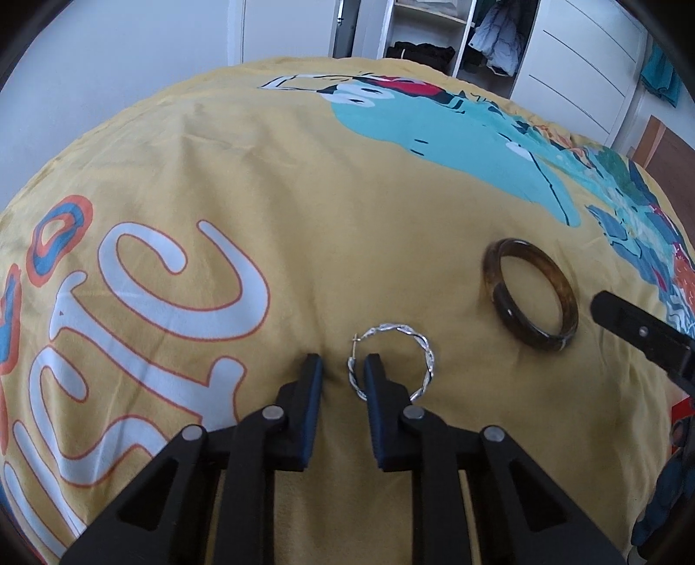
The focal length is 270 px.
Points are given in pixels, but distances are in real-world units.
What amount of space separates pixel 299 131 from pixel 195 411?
0.217m

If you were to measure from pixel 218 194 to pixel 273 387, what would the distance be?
0.370 feet

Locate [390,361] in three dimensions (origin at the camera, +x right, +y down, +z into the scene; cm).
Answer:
(1.8, 2.7, 10.3)

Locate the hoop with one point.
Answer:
(393, 363)

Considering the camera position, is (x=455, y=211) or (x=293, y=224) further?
(x=455, y=211)

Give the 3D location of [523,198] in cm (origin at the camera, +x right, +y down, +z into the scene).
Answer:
(16.1, -8.5, 19.0)

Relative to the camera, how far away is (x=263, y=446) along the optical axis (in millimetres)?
61

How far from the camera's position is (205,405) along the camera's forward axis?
79 mm

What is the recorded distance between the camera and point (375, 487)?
0.246 ft

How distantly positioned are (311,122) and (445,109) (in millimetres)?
260

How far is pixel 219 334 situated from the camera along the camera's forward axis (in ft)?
0.309

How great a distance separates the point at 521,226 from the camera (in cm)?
16.1

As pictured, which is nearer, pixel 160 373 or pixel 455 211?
pixel 160 373

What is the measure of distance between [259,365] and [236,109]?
273 mm

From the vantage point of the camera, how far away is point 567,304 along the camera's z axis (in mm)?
127

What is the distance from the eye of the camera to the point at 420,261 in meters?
0.131

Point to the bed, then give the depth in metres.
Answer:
(303, 195), 0.146 metres

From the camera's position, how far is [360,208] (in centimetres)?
14.7

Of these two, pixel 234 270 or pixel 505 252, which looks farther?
pixel 505 252
